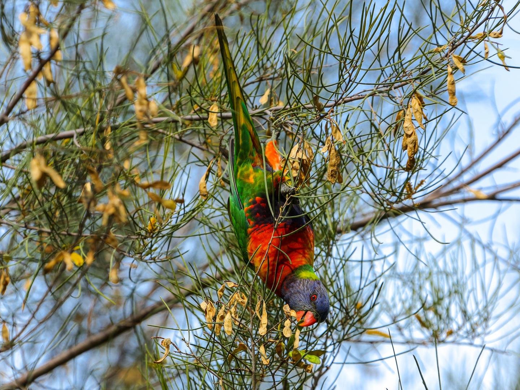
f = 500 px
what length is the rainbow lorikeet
My estimate is 26.5 centimeters.

